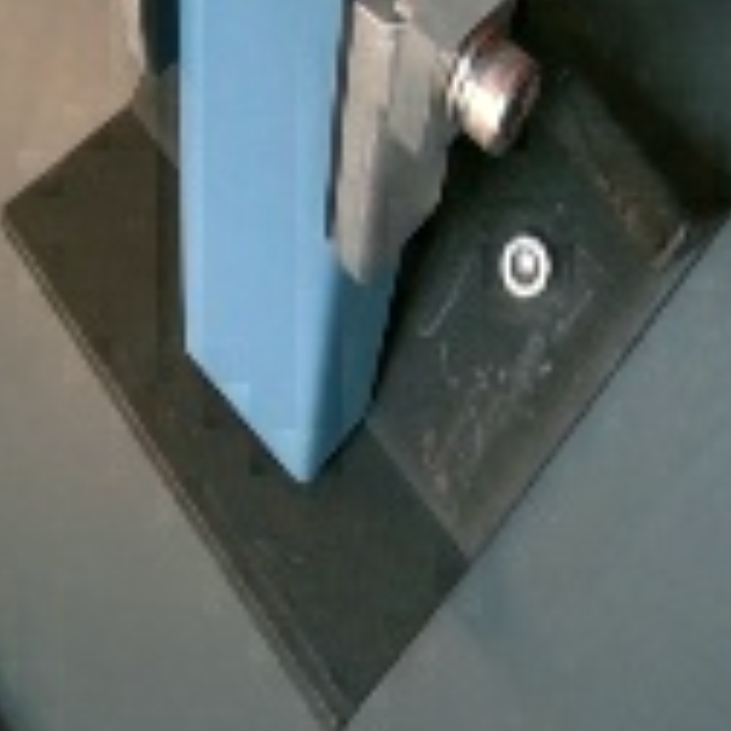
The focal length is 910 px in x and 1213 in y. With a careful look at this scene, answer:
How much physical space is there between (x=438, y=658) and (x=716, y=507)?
6.5 cm

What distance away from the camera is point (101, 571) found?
25.6cm

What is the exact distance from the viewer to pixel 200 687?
0.245 meters

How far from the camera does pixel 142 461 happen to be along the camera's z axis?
0.245 metres

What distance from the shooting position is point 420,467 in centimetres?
20.3

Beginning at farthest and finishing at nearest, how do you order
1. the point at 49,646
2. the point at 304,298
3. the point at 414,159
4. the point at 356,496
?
the point at 49,646 > the point at 356,496 > the point at 304,298 > the point at 414,159

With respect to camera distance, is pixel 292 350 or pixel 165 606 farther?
pixel 165 606

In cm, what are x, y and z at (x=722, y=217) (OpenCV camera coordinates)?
(6.4, -2.1, 17.5)

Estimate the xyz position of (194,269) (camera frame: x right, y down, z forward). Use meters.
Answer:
(-0.034, -0.014, 0.177)

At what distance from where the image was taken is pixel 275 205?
0.150 m

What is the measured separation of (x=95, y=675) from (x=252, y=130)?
16.5 cm

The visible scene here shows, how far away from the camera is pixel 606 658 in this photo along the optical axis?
19.9 centimetres

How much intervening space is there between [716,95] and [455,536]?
0.084 m

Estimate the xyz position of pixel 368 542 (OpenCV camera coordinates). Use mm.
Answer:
(0, 28, 199)

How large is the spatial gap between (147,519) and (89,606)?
0.032 metres

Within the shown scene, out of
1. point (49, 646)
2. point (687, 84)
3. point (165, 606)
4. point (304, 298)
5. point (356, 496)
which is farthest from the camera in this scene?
point (49, 646)

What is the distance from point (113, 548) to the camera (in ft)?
0.831

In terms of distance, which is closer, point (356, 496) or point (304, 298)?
point (304, 298)

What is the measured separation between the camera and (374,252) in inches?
5.22

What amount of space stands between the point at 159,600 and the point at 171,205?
8.4 centimetres

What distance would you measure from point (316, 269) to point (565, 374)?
61mm

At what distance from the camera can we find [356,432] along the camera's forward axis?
0.677ft

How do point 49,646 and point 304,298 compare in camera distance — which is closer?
point 304,298
